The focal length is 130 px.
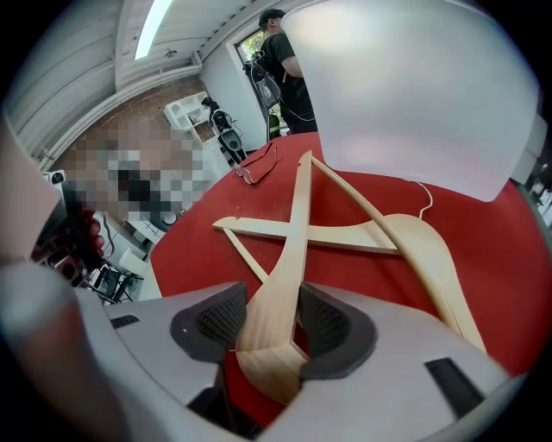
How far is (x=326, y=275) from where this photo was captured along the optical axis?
0.12 metres

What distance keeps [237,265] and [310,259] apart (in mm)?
92

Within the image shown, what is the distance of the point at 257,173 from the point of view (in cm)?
31.8

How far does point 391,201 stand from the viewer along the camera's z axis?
5.61 inches

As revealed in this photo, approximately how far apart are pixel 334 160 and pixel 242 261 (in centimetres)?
22.0

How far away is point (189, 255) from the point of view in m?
0.20

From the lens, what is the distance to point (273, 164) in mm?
321

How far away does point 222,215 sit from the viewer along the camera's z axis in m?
0.24

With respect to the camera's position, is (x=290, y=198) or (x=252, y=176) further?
(x=252, y=176)

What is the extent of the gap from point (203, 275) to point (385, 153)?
1.048ft

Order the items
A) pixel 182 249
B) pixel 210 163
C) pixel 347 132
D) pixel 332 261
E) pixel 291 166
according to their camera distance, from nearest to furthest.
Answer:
pixel 332 261, pixel 347 132, pixel 182 249, pixel 291 166, pixel 210 163

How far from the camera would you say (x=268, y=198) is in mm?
233

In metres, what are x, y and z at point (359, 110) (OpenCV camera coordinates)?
(0.116, -0.144, 0.126)

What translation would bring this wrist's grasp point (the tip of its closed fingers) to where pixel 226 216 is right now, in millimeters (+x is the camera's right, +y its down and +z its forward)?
(-81, -56, 131)

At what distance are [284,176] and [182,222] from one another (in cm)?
26.4

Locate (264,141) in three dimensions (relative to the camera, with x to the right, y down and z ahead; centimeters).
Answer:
(-21.2, -188.4, 293.1)

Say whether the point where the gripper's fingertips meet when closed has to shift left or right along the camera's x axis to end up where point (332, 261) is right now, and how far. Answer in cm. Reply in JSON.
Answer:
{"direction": "right", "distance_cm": 7.0}

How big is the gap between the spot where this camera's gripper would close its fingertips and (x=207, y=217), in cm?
20.7

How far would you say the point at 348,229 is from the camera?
143mm

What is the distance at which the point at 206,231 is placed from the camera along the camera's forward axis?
227 millimetres

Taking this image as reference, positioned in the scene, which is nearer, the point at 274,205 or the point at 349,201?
the point at 349,201

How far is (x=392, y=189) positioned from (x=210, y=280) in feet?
0.97

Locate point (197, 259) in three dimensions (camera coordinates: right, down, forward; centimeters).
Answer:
(-12.4, 6.8, 18.9)

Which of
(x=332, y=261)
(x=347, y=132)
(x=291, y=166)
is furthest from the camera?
(x=291, y=166)

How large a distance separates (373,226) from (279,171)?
223 mm

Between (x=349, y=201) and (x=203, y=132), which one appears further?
(x=203, y=132)
